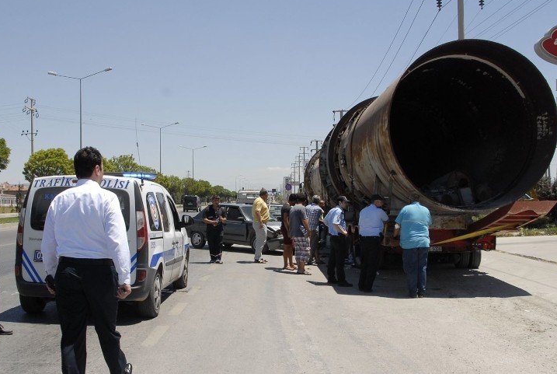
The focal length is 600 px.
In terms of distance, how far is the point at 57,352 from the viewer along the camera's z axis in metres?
5.90

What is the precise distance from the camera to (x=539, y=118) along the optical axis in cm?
1098

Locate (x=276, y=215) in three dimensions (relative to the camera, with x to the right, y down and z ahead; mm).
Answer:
(-91, 1056, 21852)

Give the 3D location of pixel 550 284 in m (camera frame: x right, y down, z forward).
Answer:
(4.77, 1.71, 10.73)

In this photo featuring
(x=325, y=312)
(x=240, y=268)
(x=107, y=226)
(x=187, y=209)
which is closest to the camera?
(x=107, y=226)

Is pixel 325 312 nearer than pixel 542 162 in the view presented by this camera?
Yes

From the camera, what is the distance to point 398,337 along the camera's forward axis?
22.6ft

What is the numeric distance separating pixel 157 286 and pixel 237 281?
3879mm

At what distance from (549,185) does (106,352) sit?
77.6 feet

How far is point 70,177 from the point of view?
741 cm

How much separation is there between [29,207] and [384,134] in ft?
19.3

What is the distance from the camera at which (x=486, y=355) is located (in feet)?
20.1

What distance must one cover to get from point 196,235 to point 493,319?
1284cm

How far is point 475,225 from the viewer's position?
421 inches

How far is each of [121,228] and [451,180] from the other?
9351mm

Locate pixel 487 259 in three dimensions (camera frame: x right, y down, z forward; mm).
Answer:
(5118, 1782, 14924)

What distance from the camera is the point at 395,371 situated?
548cm

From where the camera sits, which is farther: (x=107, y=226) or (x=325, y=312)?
(x=325, y=312)

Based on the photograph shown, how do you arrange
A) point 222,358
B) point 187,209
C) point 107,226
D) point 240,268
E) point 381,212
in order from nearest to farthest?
point 107,226 < point 222,358 < point 381,212 < point 240,268 < point 187,209

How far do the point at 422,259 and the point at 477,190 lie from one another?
109 inches

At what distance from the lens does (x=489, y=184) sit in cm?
1180

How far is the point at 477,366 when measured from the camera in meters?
5.70

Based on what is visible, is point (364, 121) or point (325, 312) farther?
point (364, 121)
